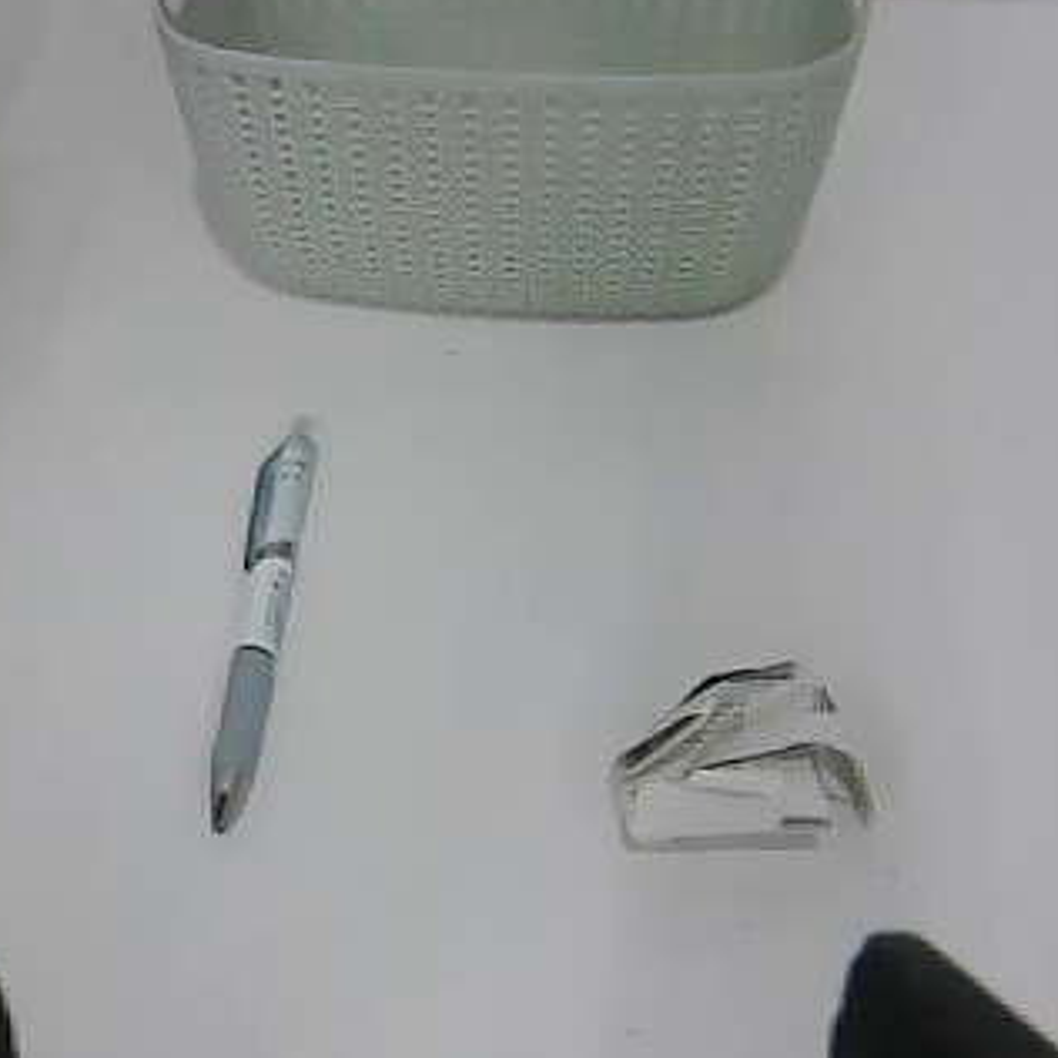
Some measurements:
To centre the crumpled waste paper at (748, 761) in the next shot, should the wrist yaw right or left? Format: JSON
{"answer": "right"}
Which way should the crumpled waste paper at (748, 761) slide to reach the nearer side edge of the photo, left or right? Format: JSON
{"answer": "right"}
